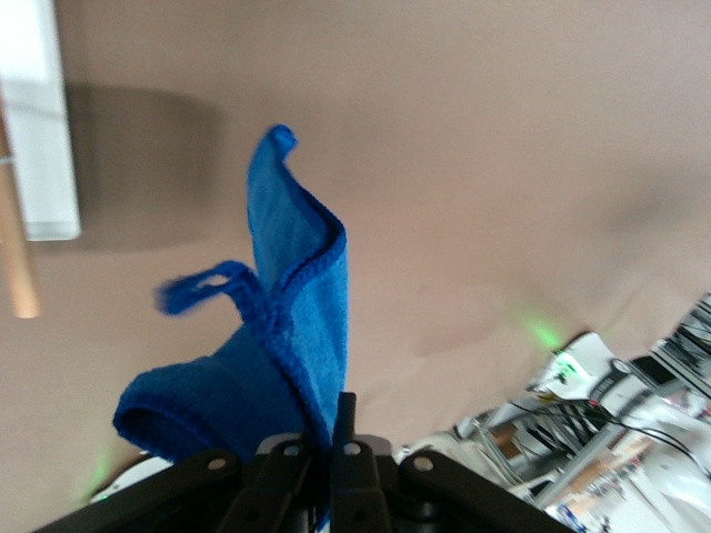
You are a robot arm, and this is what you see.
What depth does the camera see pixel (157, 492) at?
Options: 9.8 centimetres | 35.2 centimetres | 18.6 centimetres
9.8 centimetres
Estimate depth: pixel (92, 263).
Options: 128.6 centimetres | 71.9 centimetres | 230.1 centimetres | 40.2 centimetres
40.2 centimetres
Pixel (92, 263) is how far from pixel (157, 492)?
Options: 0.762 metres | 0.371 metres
0.371 metres
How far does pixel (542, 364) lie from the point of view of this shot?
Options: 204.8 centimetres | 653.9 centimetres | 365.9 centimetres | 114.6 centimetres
114.6 centimetres
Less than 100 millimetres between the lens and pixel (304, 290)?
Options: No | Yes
No
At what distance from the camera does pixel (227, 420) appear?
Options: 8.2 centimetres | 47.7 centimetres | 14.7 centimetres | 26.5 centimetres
14.7 centimetres
